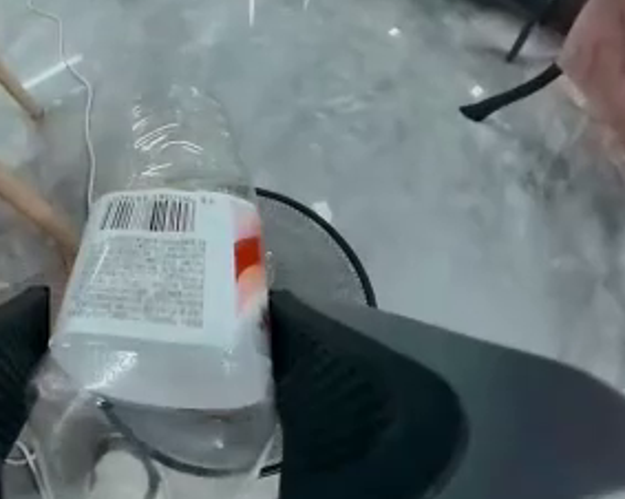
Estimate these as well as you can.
point [244, 96] depth beyond point [32, 213]: 33 cm
depth of point [445, 78]: 78 cm
point [9, 43] distance from lens: 59 cm
